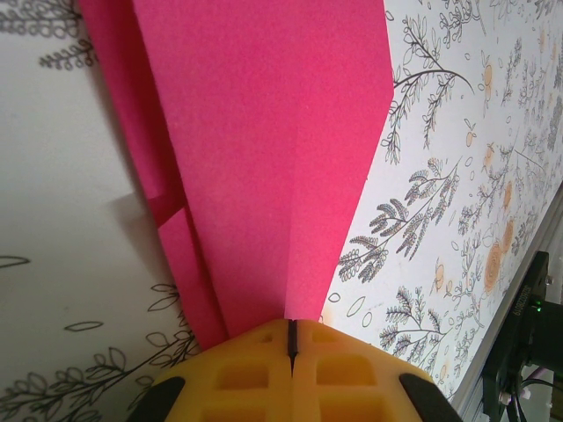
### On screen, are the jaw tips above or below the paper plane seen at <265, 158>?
In the image, the jaw tips are below the paper plane seen at <265, 158>.

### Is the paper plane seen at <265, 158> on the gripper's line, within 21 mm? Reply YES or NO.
NO

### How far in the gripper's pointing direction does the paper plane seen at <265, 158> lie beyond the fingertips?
I'd say 0.3 in.

